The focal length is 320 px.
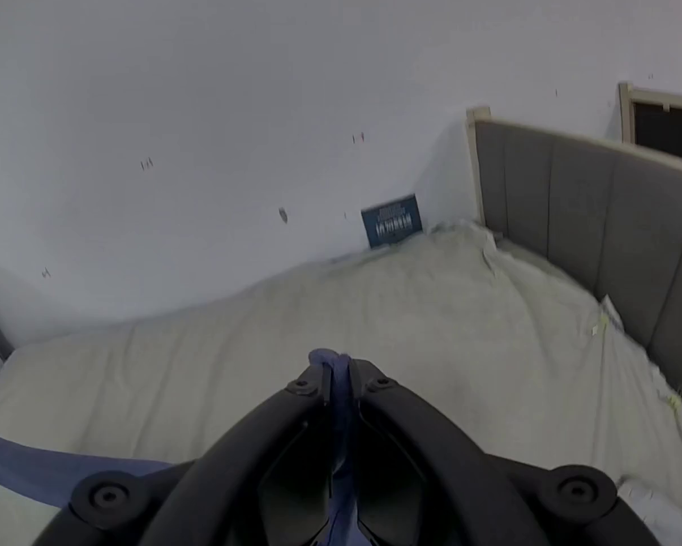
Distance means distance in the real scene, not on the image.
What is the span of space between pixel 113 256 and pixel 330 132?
812 mm

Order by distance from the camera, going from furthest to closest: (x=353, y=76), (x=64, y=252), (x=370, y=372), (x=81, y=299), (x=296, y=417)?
(x=81, y=299) > (x=64, y=252) > (x=353, y=76) > (x=370, y=372) > (x=296, y=417)

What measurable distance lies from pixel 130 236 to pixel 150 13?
0.675 meters

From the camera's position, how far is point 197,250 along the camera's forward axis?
3.065 ft

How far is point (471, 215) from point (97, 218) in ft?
4.044

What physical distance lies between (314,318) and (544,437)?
1.745ft

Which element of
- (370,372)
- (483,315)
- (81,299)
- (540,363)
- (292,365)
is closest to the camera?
(370,372)

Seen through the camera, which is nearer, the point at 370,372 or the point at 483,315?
the point at 370,372

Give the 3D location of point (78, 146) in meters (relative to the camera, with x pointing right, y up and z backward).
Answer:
(-0.810, 0.352, -0.715)

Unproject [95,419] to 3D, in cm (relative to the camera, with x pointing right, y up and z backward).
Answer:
(-57.9, -37.6, -57.9)

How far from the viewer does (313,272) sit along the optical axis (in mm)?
933

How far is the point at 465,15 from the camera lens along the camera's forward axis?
682 mm

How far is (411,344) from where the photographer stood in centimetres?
58.4

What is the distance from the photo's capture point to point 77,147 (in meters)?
0.716

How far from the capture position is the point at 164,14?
1.917 feet

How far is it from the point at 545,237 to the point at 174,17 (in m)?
1.076

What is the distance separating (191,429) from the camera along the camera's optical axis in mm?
534

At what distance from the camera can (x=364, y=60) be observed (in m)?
0.732

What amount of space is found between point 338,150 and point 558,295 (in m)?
0.660

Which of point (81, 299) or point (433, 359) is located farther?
point (81, 299)

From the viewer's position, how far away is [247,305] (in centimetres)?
88.1

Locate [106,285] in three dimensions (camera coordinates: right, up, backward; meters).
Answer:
(-0.826, -0.074, -0.949)

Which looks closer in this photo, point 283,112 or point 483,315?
point 483,315
